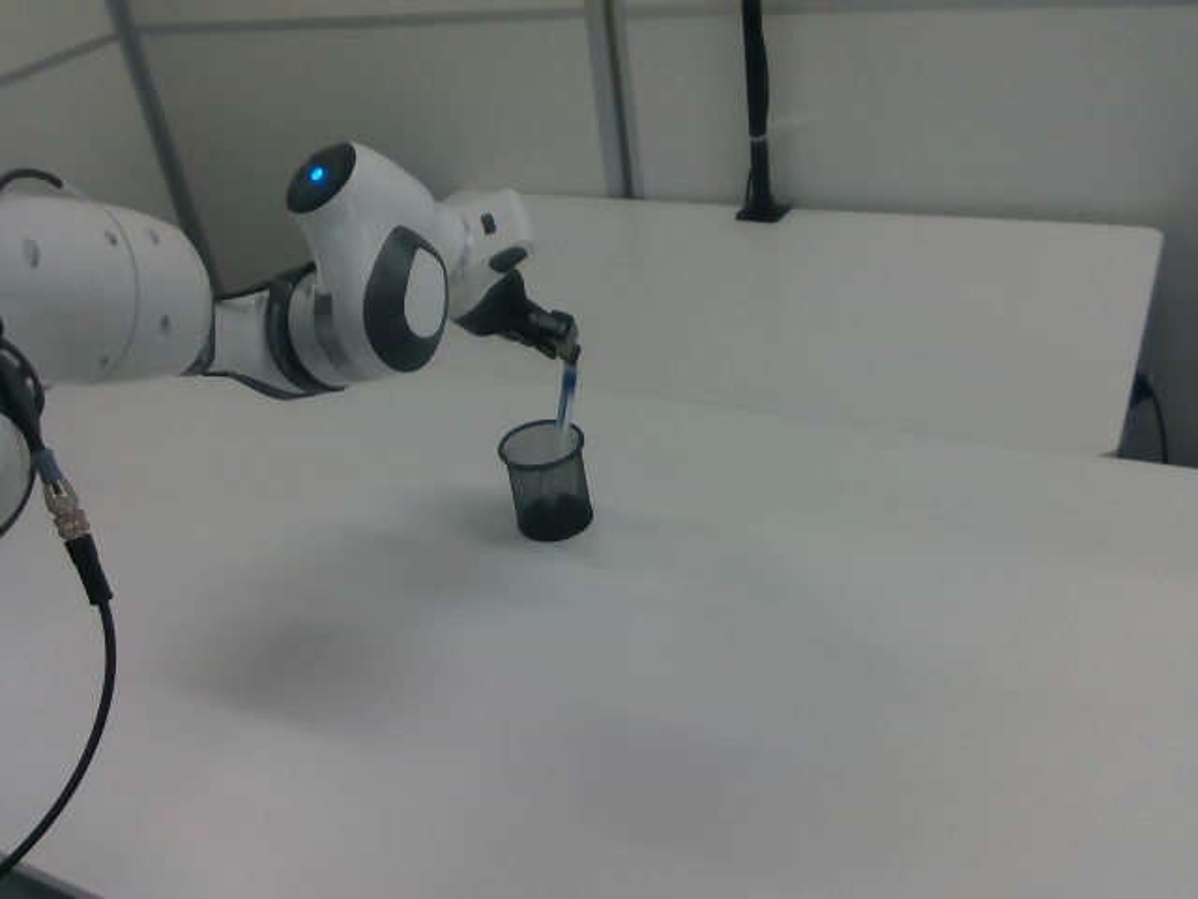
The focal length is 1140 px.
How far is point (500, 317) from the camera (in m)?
1.030
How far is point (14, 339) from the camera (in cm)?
60.5
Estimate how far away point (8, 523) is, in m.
0.573
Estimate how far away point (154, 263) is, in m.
0.668
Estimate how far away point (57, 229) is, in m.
0.627
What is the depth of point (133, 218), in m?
0.677
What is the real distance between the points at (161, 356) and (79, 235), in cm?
8.7
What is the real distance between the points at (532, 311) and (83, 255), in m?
0.481
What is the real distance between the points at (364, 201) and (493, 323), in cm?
19.9
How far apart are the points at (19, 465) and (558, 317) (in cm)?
57.0
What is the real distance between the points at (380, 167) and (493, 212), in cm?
12.2
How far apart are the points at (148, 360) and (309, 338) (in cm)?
20.5
